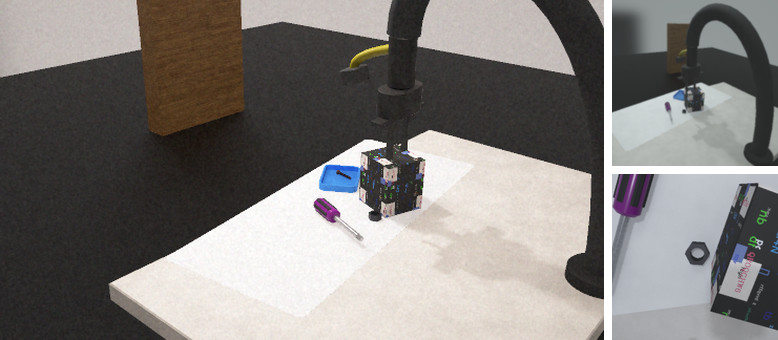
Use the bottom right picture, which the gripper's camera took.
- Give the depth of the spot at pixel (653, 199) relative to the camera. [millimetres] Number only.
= 211
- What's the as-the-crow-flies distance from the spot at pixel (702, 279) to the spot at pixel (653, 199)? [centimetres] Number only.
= 8.6
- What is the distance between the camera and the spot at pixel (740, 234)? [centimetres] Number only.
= 12.4
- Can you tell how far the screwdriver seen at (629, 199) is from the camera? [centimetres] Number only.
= 19.0
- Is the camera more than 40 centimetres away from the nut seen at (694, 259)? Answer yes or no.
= no
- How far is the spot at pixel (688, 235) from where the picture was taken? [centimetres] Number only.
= 21.8
